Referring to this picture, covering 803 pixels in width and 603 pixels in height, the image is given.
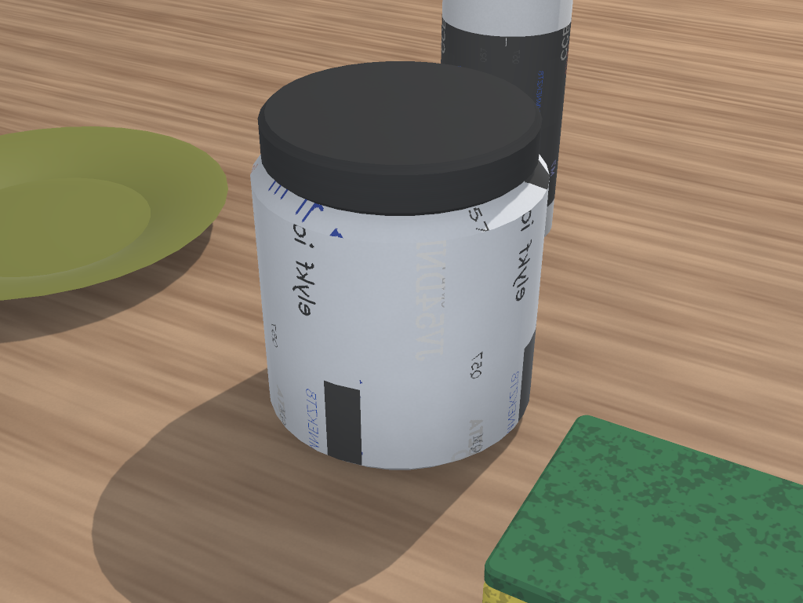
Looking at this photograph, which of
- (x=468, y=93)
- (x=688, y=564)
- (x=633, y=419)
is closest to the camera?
(x=688, y=564)

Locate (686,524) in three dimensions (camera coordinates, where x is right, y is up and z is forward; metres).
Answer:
(0.069, -0.054, 0.242)

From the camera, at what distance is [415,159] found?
0.260m

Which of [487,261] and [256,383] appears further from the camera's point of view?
[256,383]

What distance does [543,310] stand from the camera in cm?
39.1

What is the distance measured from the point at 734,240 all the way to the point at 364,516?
9.06 inches

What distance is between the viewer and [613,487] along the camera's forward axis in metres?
0.252

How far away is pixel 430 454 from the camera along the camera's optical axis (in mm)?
305

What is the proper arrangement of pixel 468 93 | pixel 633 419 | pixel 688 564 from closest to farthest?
pixel 688 564 → pixel 468 93 → pixel 633 419

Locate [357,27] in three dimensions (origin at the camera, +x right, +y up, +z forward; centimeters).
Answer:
(-3.1, 19.0, 69.0)

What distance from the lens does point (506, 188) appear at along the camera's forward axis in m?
0.272

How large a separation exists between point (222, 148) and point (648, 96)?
0.818 feet

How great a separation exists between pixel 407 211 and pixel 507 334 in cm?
5.6

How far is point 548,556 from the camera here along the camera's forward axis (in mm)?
233

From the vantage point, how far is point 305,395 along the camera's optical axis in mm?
304

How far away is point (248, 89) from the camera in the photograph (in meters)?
0.591

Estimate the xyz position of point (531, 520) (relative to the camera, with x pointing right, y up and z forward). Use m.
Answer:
(0.032, -0.053, 0.243)

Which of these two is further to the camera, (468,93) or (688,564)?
(468,93)

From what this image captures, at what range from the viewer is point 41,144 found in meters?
0.493

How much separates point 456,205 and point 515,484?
0.315 ft

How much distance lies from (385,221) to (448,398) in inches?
2.41

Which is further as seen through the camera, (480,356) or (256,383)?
(256,383)

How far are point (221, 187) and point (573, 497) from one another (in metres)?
0.254
